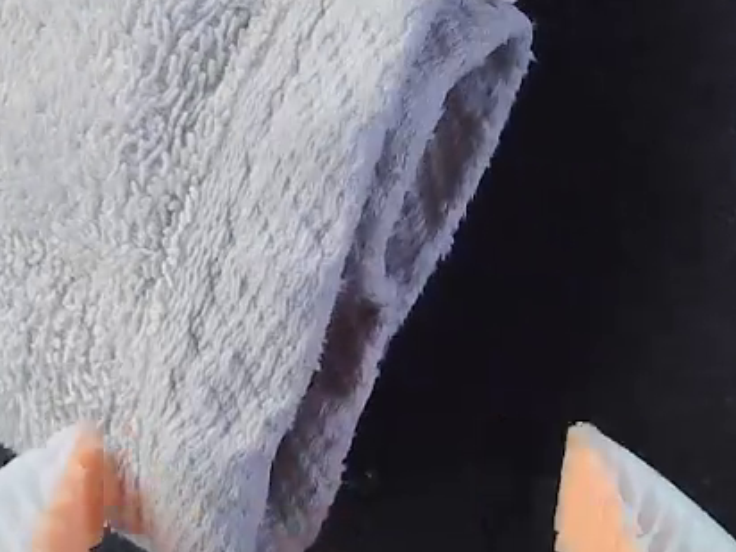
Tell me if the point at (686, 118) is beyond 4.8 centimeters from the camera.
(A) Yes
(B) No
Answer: A
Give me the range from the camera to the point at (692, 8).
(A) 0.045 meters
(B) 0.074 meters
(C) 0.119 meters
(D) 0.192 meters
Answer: C
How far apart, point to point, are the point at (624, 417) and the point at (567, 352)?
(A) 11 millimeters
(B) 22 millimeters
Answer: A
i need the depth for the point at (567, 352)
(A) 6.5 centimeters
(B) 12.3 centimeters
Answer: B
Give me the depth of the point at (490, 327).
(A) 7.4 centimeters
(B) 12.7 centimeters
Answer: B
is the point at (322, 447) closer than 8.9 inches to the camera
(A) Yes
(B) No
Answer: A
